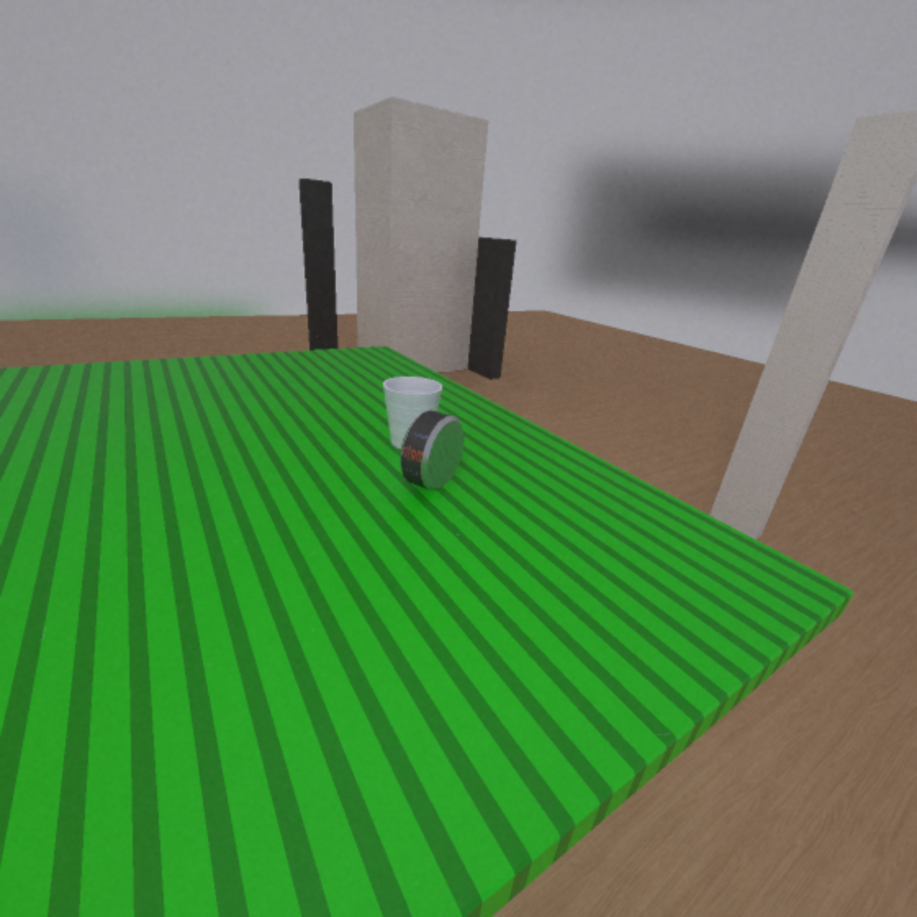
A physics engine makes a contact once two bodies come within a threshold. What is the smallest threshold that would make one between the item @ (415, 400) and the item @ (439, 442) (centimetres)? 4.7cm.
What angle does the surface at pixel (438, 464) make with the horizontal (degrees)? 90°.
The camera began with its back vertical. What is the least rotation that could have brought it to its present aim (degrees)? 26°.
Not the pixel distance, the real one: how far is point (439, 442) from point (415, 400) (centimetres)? 10.6cm.
